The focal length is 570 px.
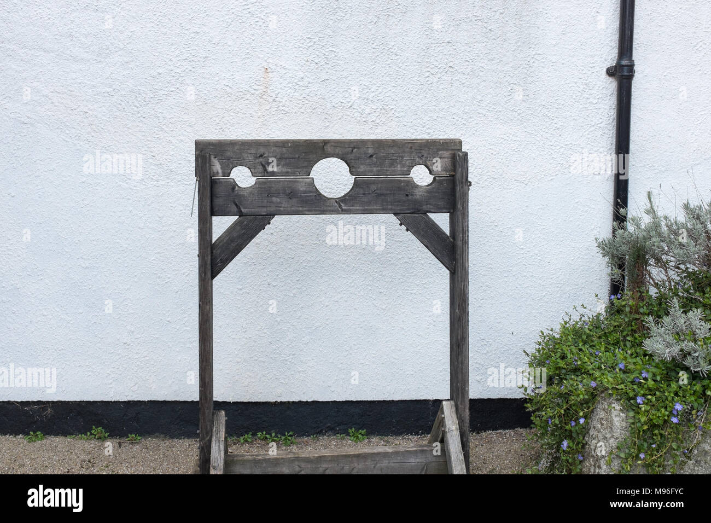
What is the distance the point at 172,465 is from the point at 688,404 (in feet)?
10.0

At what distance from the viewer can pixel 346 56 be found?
382 centimetres

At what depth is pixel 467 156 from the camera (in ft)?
9.45

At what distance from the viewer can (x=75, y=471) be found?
11.8 feet

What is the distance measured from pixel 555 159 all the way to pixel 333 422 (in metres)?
2.41

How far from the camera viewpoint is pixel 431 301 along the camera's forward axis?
3971mm

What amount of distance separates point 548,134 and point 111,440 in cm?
370

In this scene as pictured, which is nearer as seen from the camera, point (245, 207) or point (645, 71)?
point (245, 207)

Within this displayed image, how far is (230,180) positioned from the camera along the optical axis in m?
2.87

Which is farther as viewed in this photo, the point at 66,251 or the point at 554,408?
the point at 66,251

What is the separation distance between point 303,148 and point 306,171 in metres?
0.12

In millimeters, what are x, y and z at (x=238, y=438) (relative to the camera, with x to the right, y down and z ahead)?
(-823, 1247, 3986)

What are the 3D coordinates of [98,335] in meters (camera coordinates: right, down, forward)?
(-1.77, 0.51, 3.90)

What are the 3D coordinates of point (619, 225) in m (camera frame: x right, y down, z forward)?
(1.81, -0.25, 3.87)

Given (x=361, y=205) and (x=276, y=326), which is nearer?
(x=361, y=205)

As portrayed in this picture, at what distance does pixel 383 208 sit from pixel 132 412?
2406mm

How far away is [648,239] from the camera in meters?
3.40

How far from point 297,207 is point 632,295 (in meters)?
2.19

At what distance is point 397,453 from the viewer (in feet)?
10.0

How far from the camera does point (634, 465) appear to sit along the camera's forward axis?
273 centimetres

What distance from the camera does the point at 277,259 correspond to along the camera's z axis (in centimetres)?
391
